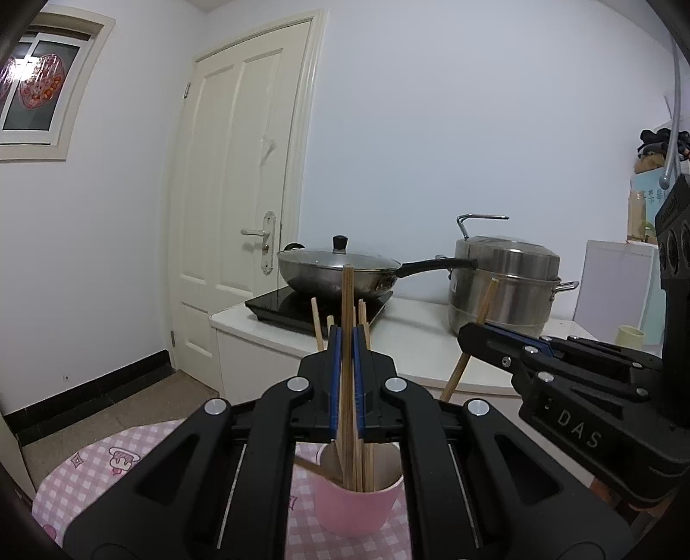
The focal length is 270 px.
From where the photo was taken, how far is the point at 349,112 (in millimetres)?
873

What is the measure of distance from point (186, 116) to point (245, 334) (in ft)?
4.526

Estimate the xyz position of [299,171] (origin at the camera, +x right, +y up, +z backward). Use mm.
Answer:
(-181, 356, -955)

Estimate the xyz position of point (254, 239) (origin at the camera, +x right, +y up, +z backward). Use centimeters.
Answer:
(-38.7, 11.1, -106.1)

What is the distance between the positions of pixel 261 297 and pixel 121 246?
3.744 ft

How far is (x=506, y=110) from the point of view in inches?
27.39

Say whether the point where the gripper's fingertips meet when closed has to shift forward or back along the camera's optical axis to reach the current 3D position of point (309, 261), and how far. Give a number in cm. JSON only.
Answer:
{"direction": "forward", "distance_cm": 45.2}

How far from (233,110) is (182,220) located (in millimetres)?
632

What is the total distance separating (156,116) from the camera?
1074mm

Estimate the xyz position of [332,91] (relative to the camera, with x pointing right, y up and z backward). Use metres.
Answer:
(-0.058, 0.681, -0.882)

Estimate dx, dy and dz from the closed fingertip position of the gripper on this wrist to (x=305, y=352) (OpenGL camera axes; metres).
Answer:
(-0.078, -0.124, -0.338)

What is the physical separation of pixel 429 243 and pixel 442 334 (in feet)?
1.150

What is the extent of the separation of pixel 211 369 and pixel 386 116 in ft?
4.937

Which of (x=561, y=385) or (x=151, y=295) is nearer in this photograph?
(x=561, y=385)

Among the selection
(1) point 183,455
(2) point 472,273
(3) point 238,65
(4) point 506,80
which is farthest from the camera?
(3) point 238,65

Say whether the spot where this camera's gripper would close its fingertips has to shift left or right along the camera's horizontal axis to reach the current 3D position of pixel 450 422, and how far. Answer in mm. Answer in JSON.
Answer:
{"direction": "right", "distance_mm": 31}

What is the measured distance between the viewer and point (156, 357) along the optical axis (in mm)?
1314

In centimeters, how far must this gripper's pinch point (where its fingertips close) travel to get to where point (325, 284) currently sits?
44.0

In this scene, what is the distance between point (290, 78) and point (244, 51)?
44.3 centimetres

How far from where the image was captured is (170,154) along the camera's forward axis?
1204 mm

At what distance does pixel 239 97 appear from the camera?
1019 mm

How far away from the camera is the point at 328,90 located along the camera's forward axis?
34.87 inches

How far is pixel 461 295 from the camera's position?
0.551 meters

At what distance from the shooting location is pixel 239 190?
106.3 cm

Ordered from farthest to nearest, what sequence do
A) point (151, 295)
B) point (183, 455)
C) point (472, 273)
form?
1. point (151, 295)
2. point (472, 273)
3. point (183, 455)

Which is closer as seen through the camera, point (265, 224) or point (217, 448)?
point (217, 448)

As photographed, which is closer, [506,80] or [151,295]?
[506,80]
